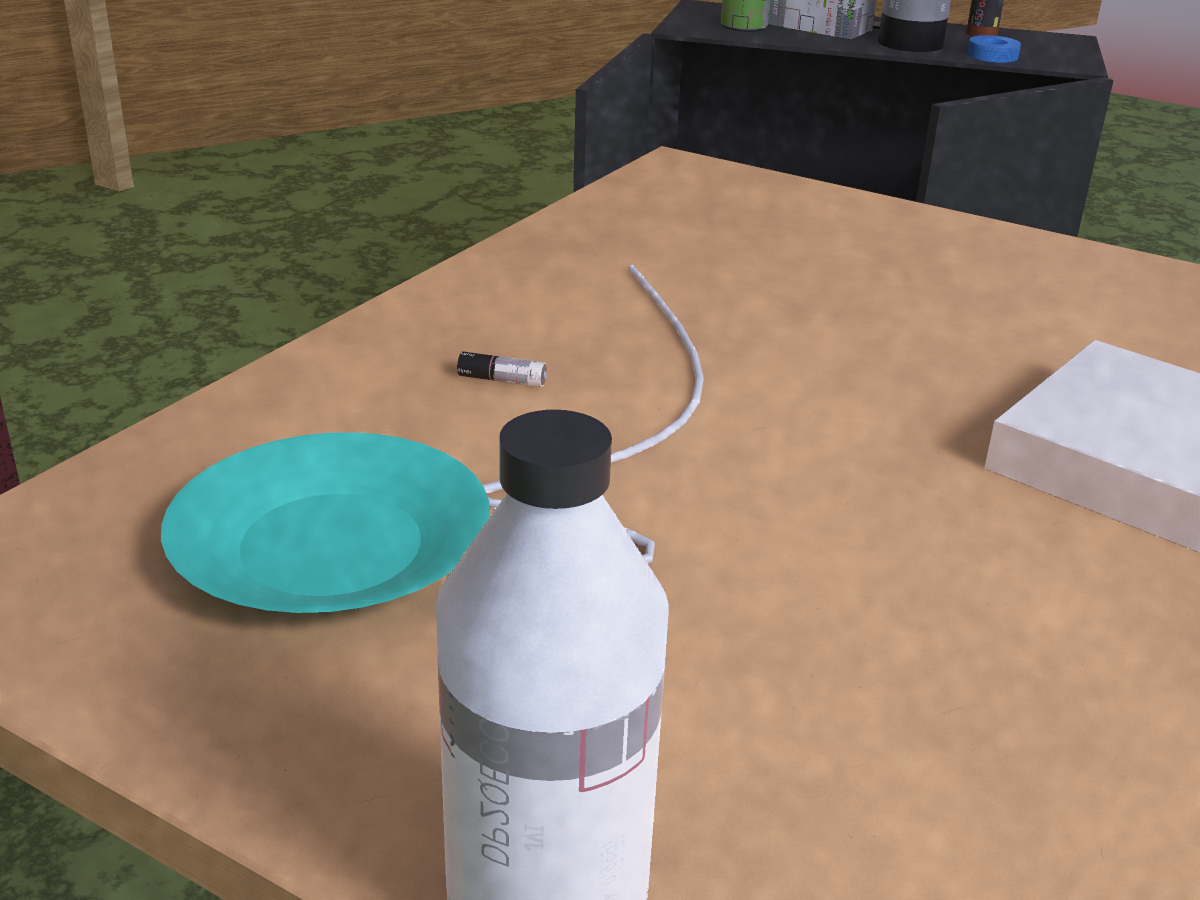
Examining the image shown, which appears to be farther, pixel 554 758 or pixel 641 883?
pixel 641 883

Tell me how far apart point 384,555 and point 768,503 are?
193 millimetres

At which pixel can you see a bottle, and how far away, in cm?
(550, 681), 35.4 cm

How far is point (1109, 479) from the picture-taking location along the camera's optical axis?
65.7cm

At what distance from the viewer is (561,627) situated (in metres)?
0.354

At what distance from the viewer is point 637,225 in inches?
38.80

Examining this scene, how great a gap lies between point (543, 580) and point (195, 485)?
0.327 meters

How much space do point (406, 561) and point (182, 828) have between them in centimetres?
16.9

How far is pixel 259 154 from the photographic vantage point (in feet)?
12.955

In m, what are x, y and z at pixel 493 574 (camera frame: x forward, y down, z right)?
(0.359, 0.034, -0.029)

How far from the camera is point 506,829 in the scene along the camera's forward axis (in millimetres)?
385

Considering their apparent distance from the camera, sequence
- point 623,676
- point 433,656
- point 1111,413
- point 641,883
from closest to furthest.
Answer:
point 623,676, point 641,883, point 433,656, point 1111,413

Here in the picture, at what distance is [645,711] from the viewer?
378 millimetres

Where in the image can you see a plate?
(324, 522)

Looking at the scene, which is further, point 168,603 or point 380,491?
point 380,491

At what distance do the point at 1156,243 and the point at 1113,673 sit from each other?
10.930 ft

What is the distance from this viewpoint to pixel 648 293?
2.878 feet

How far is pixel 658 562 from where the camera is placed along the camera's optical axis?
620mm

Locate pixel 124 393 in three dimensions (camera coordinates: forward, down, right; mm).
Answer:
(2676, -114, -957)
